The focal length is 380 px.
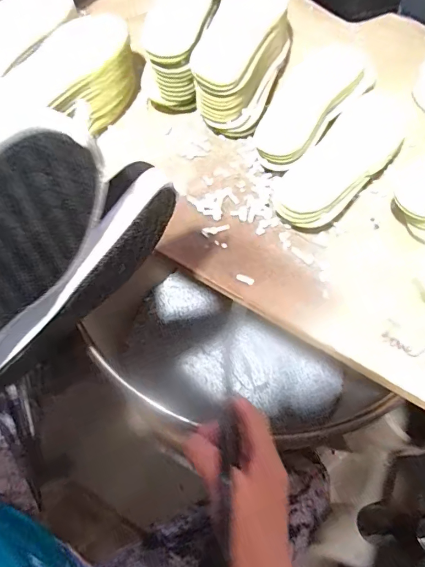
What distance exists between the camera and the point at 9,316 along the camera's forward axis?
0.281 meters

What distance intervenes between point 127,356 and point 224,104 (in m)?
0.535

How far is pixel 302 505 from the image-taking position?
0.438 metres

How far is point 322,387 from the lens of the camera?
84.4cm

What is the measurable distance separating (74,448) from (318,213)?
0.779m

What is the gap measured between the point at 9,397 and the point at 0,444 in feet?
0.219

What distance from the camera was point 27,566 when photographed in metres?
0.225

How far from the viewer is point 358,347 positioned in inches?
15.91

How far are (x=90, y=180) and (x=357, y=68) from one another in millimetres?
471

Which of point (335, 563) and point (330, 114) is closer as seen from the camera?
point (330, 114)

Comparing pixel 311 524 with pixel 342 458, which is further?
pixel 342 458

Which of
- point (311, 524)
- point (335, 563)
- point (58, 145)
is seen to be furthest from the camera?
point (335, 563)

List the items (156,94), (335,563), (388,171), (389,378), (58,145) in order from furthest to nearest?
1. (335,563)
2. (156,94)
3. (388,171)
4. (389,378)
5. (58,145)

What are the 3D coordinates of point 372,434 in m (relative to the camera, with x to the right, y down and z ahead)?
(0.403, 0.380, 0.928)

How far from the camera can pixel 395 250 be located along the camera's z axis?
0.463 metres

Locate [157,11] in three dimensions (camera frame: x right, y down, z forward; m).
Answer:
(-0.087, -0.437, 0.654)

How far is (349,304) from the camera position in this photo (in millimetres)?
429

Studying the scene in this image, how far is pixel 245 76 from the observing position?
0.496 m

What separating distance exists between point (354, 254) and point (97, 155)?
0.330 m

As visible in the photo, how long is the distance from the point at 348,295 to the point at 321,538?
723 mm

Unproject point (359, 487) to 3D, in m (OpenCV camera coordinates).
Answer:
(0.355, 0.492, 0.884)

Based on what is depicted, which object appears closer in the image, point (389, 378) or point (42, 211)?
point (42, 211)

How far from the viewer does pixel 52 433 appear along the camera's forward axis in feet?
2.833
